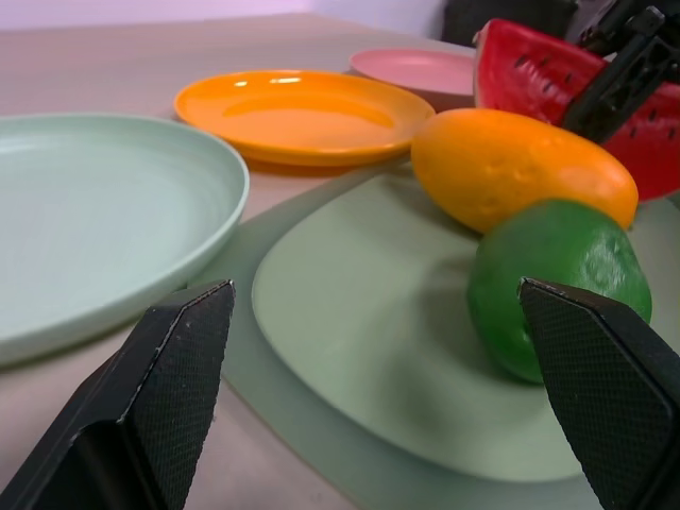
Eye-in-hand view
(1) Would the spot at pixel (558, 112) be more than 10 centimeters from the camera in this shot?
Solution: yes
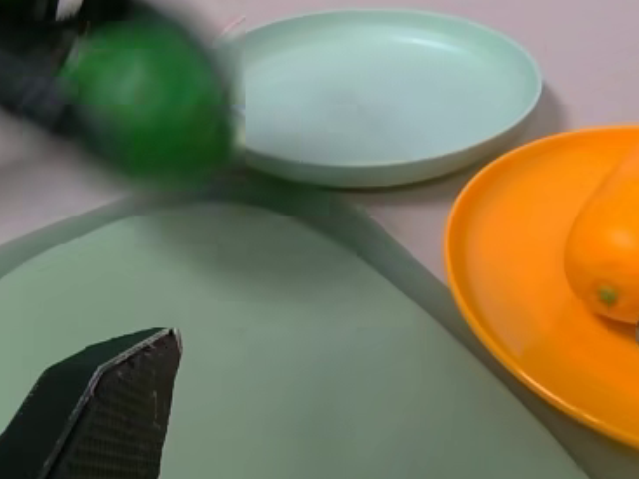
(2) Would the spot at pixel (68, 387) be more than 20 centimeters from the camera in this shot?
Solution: no
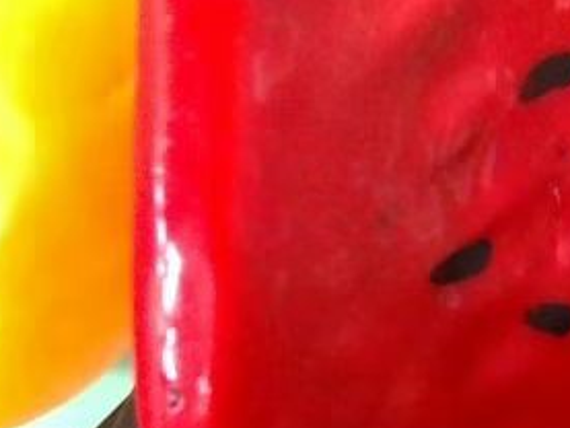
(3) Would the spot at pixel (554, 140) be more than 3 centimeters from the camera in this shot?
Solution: yes
